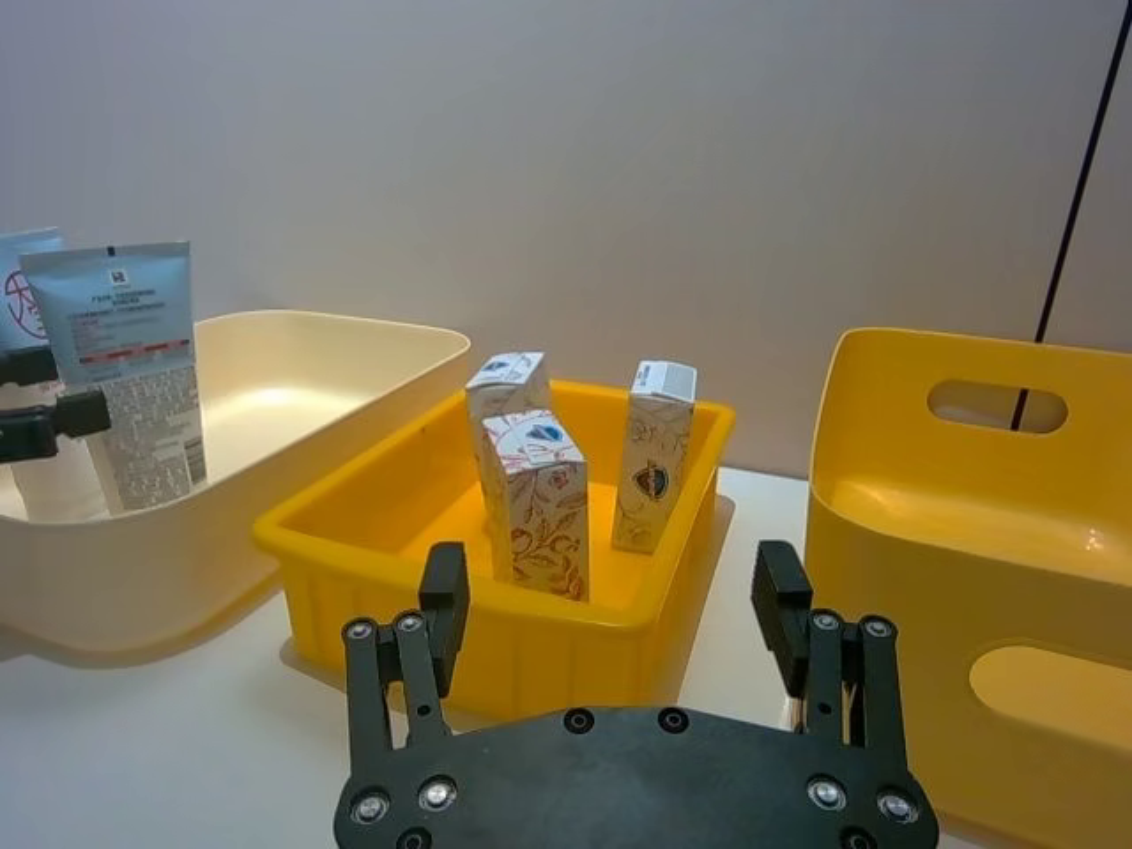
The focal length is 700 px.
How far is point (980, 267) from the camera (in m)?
0.431
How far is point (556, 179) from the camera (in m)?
0.505
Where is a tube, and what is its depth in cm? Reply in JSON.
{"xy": [115, 305], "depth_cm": 34.9}
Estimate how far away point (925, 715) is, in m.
0.234
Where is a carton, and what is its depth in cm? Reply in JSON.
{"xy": [662, 397], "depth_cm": 37.2}
